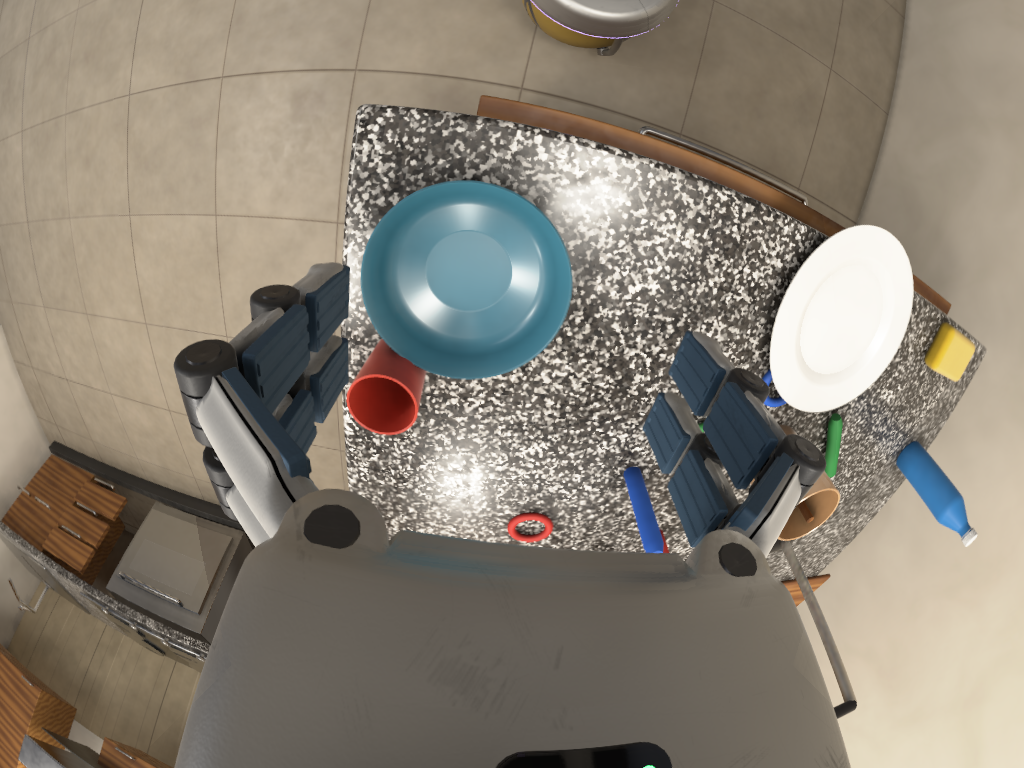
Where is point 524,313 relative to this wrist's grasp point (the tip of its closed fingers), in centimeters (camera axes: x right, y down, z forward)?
(1.2, -5.6, 24.0)

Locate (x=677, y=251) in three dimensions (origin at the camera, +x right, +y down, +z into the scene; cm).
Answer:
(16.1, -12.9, 36.8)

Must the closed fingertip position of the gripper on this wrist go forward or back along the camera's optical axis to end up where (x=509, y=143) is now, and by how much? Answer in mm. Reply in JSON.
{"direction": "forward", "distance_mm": 166}

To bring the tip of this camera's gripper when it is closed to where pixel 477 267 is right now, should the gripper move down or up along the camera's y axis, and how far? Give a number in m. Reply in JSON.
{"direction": "up", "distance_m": 0.096}

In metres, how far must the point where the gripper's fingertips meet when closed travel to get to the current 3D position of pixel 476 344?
0.258

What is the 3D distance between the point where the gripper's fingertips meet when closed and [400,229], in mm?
243

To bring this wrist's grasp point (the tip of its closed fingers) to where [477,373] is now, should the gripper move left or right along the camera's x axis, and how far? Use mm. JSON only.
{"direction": "left", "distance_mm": 33}

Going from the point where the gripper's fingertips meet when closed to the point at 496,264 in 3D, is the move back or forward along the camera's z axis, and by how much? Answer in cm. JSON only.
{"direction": "forward", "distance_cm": 22.1}

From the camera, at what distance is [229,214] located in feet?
3.721

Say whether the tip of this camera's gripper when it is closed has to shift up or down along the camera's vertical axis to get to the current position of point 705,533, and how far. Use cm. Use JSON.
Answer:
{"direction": "down", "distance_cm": 5.7}

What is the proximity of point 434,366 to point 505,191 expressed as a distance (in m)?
0.173

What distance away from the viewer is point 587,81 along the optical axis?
3.169 feet

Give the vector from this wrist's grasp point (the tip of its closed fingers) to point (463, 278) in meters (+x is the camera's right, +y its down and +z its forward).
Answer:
(-0.045, -0.087, 0.228)

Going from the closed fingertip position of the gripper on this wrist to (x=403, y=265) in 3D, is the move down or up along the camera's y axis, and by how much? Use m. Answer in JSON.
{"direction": "up", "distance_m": 0.098}

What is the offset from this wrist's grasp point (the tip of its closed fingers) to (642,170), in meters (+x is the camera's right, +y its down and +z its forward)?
(0.117, -0.180, 0.177)

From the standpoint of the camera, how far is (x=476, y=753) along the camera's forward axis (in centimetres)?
2.8

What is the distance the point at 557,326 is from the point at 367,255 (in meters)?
0.174

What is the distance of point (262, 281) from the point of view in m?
1.283

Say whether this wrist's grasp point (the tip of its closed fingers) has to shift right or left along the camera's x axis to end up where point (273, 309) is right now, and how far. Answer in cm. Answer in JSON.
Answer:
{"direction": "left", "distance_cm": 6.3}

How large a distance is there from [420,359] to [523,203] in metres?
0.170
